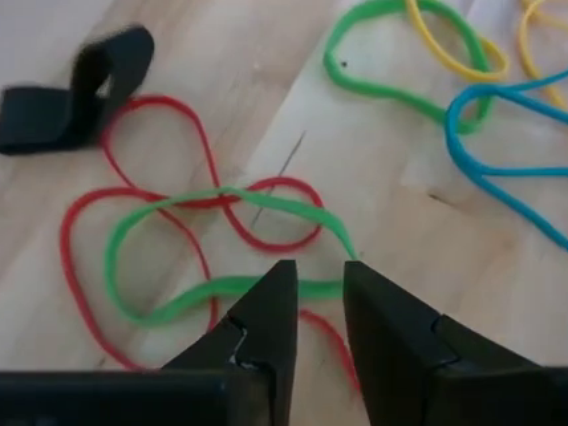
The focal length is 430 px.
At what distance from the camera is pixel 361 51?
0.514 ft

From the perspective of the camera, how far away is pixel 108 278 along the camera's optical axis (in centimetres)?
12.2

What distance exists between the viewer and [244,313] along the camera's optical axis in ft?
0.250

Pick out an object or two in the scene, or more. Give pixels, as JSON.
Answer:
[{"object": "red band", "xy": [93, 279]}, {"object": "green band", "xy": [224, 213]}, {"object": "folded black band", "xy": [65, 100]}]

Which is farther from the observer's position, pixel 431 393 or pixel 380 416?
pixel 380 416

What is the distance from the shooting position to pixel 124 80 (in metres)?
0.123

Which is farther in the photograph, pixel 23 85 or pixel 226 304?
pixel 23 85

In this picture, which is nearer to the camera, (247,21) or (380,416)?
(380,416)

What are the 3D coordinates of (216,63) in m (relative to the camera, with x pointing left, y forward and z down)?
(0.023, 0.152, -0.053)

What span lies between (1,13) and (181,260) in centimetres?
11.5

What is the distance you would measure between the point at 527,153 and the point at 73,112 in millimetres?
144

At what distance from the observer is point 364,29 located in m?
0.160

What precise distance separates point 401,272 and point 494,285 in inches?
1.11

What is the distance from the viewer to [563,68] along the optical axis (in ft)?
0.519

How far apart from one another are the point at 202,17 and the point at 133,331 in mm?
112

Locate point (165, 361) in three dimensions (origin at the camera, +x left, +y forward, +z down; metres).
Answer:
(0.032, 0.116, 0.040)

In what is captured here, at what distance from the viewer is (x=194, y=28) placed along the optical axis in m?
0.156

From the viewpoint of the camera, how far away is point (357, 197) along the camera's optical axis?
0.136 meters
